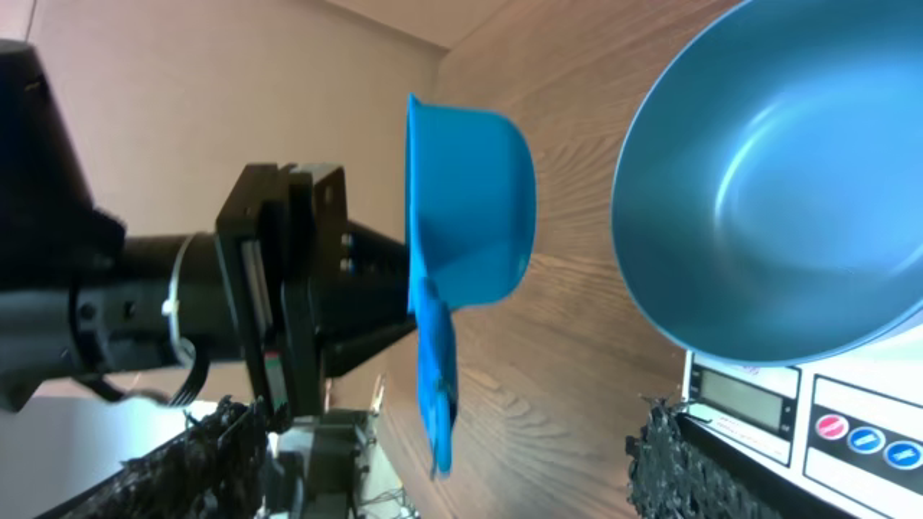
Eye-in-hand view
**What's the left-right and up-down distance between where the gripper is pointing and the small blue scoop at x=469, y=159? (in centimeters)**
right 0.4 centimeters, then up 3.2 centimeters

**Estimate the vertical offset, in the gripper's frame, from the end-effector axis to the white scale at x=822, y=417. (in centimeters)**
down 10.2 centimeters

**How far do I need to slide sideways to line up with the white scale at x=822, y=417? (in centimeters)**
right 18.6 centimeters

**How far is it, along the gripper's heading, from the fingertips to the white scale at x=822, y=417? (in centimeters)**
11.1 centimeters

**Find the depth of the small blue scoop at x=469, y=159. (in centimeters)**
17.2 centimeters

